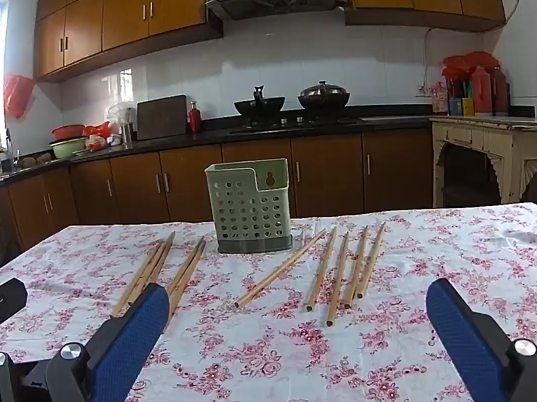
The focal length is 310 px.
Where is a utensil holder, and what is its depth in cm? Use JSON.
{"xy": [247, 210], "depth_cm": 48.7}
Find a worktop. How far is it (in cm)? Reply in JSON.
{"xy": [526, 271], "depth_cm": 34.5}
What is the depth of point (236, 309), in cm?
34.9
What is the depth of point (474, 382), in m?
0.066
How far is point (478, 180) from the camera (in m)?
1.547
